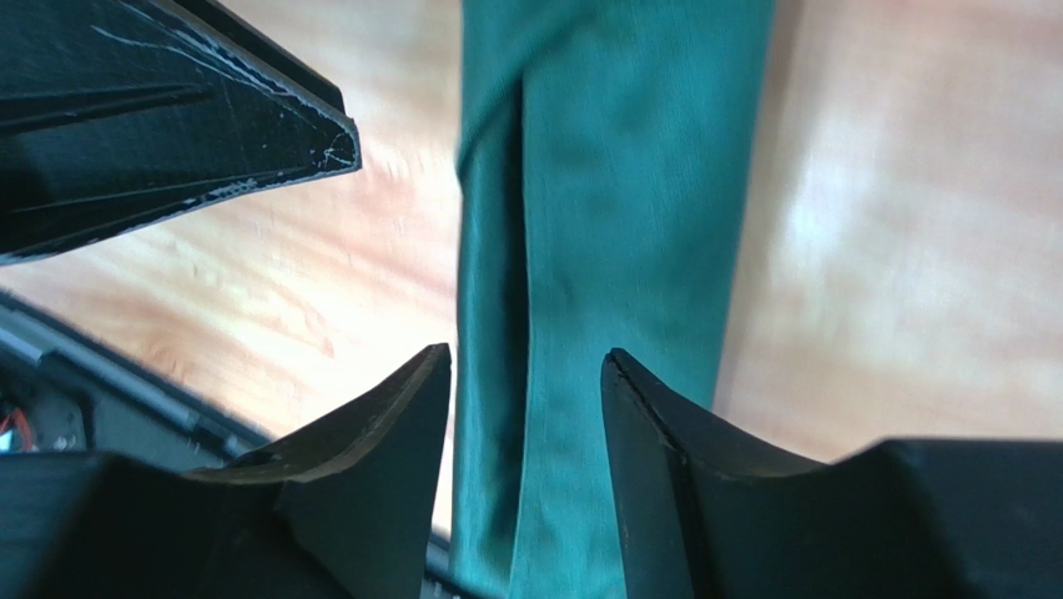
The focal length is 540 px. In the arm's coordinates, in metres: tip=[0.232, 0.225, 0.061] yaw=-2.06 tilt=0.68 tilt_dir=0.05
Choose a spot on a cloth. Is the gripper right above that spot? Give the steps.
Cloth: pixel (610, 92)
Going straight down, the gripper lands at: (561, 320)
Error right in the picture ≈ 0.015 m
Error up in the picture ≈ 0.070 m
Picture right, in the arm's axes = (cos(yaw), sin(yaw)) = (cos(-2.06), sin(-2.06)) = (-0.470, -0.883)
Picture up, in the arm's axes = (-sin(yaw), cos(yaw)) = (0.883, -0.470)
Move = error right * picture right + error up * picture up = 0.015 * (-0.470, -0.883) + 0.070 * (0.883, -0.470) = (0.055, -0.046) m
New position = tip + move = (0.232, 0.225) + (0.055, -0.046) = (0.287, 0.179) m
Distance to move = sqrt(0.055^2 + (-0.046)^2) = 0.072 m
Lined up (within 0.02 m)? 0.072 >= 0.02, so no
